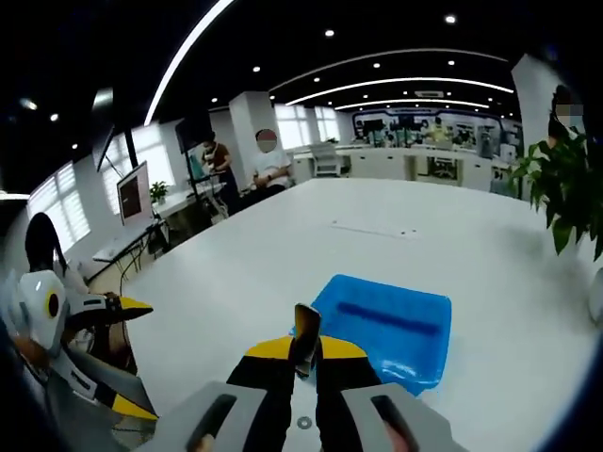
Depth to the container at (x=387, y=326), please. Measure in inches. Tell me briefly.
9.3 in, roughly.
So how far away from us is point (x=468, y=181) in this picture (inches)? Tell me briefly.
About 67.4 in.
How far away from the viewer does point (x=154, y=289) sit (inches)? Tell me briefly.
Depth: 16.3 in.
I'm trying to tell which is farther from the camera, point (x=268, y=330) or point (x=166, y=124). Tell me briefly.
Point (x=166, y=124) is farther.
